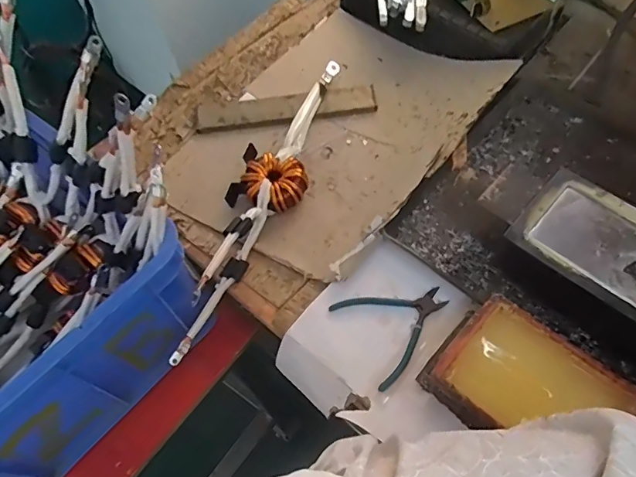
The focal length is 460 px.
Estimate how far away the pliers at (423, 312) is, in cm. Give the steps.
Opposite edges: (439, 287), (378, 391)
Actual size parallel to the image plane ≈ 15.2 cm
Size in the image = √((439 − 378)² + (391 − 287)²) = 121 px
Depth = focal length × actual size / size in the image = 460 × 15.2 / 121 = 57.8 cm
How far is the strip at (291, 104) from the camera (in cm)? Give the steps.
Opposite edges: (196, 118), (376, 98)
Actual size parallel to the image plane ≈ 30.4 cm
Size in the image = √((376 − 196)² + (118 − 98)²) = 181 px
Depth = focal length × actual size / size in the image = 460 × 30.4 / 181 = 77.3 cm
